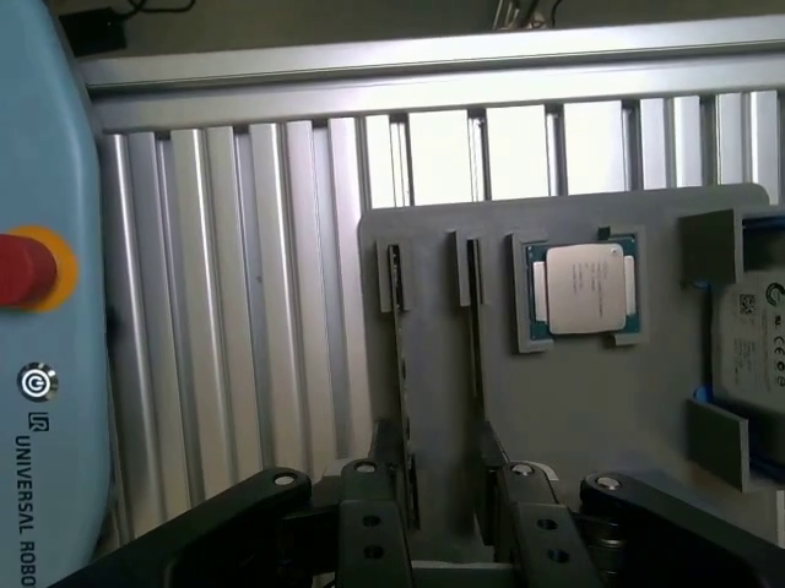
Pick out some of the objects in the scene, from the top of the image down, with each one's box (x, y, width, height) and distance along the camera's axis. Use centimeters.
gray plastic tray: [359, 185, 424, 375], 24.6 cm
silver CPU processor: [532, 243, 105, 91], 22.9 cm

